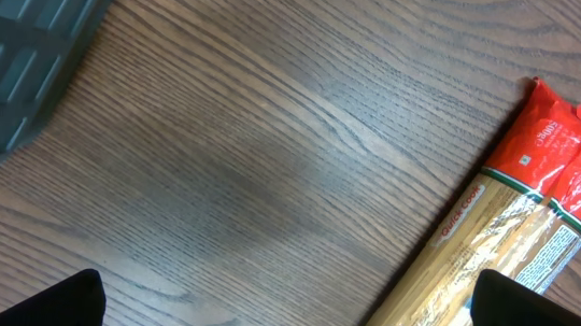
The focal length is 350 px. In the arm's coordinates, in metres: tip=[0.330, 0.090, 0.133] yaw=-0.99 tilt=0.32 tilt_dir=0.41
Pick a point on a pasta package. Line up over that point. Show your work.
Pasta package: at (541, 195)
Spot straight below the gripper: (270, 187)
Error right in the picture: about 0.170 m
Error up in the picture: about 0.000 m
Picture right, in the arm's axes = (cos(yaw), sin(yaw)) = (cos(-0.99), sin(-0.99)) = (0.549, -0.836)
Picture up, in the arm's axes = (-sin(yaw), cos(yaw)) = (0.836, 0.549)
Move = error right * picture right + error up * picture up = 0.170 * (0.549, -0.836) + 0.000 * (0.836, 0.549) = (0.093, -0.142) m
Target = tip + move = (0.330, 0.090) + (0.093, -0.142) = (0.423, -0.052) m
Distance to move = sqrt(0.093^2 + (-0.142)^2) = 0.170 m
Lined up before moving (within 0.02 m)? 0.170 >= 0.02, so no
